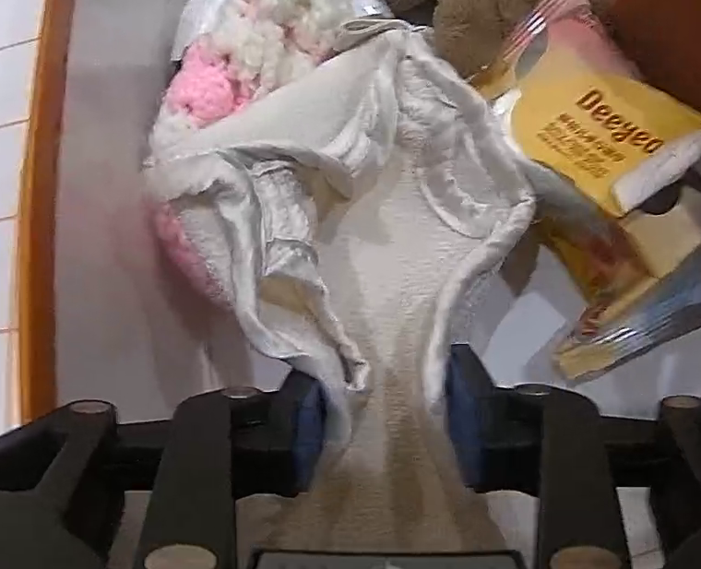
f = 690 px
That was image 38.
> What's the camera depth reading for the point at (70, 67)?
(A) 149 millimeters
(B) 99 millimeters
(A)
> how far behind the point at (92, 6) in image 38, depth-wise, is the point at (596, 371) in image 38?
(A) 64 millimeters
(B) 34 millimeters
(B)
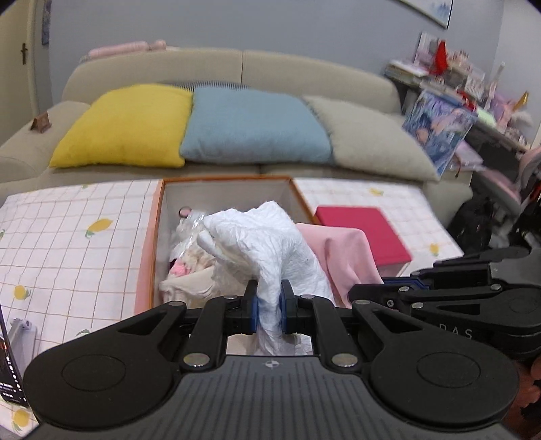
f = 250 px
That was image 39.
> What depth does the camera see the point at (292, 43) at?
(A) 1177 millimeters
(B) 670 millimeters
(A)
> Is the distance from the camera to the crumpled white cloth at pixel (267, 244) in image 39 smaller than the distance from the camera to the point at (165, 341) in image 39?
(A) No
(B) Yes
(A)
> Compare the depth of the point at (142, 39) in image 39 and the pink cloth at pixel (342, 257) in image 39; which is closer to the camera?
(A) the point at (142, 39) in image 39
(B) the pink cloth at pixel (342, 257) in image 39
(B)
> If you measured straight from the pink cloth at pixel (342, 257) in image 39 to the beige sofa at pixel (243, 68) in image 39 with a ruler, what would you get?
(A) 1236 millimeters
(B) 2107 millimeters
(A)
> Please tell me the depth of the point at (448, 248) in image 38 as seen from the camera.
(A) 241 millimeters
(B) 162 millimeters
(B)
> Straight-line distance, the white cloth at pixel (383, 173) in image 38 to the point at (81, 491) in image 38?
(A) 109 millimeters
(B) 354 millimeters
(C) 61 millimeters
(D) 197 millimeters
(A)
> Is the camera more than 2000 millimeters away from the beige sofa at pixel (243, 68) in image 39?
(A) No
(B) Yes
(A)
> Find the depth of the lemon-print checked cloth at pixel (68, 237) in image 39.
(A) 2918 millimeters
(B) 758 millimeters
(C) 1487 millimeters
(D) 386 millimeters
(D)
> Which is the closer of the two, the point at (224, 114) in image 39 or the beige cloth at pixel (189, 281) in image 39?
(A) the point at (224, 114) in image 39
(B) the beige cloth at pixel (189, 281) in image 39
(B)
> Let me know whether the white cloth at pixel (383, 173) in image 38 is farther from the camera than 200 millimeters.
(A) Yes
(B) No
(B)
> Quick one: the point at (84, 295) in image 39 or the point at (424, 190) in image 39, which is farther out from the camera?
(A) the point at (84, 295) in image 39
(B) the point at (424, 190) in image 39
(B)
